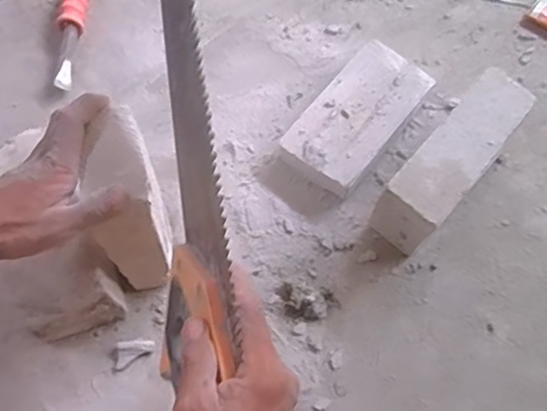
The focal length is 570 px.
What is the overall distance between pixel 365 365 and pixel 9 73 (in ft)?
1.860

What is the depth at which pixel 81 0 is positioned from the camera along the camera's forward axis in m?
0.767

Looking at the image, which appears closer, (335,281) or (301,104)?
(335,281)

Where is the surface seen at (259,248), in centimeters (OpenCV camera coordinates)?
(-1.6, 4.8, 63.4)

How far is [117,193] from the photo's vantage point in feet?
1.378

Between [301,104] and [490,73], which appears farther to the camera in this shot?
[301,104]

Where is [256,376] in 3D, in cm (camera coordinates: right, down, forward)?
(-1.0, 10.4, 34.6)

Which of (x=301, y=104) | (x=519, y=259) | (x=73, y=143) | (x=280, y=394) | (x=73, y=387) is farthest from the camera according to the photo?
(x=301, y=104)

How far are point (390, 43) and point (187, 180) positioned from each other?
46.7 centimetres

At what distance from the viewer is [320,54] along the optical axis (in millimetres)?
759

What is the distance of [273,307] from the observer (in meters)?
0.603

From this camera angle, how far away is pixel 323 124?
66.8 centimetres

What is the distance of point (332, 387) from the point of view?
56.6 centimetres

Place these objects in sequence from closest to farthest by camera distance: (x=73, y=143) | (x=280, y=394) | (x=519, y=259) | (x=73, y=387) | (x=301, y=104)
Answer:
(x=280, y=394), (x=73, y=143), (x=73, y=387), (x=519, y=259), (x=301, y=104)

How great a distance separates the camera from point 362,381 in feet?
1.871

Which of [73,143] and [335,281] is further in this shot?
[335,281]

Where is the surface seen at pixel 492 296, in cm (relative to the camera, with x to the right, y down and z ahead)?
(23.7, 9.9, 61.2)

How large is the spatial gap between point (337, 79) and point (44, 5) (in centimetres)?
41.5

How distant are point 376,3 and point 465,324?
18.27 inches

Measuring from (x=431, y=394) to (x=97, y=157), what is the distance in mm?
392

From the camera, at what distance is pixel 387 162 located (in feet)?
2.253

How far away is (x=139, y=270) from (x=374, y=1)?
508 mm

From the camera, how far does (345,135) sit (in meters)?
0.660
